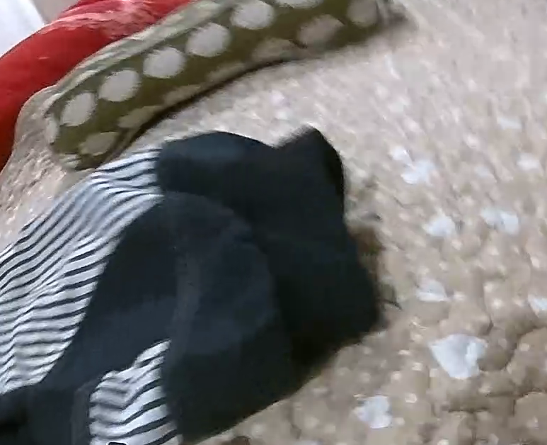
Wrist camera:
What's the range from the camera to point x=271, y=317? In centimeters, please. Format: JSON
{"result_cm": 12.8}

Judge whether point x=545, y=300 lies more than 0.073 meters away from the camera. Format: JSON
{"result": true}

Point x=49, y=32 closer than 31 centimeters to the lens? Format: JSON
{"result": false}

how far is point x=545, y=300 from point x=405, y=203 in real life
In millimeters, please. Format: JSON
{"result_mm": 79}

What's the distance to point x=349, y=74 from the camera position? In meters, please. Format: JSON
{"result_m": 0.352}

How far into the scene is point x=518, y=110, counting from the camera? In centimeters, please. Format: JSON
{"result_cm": 20.5}

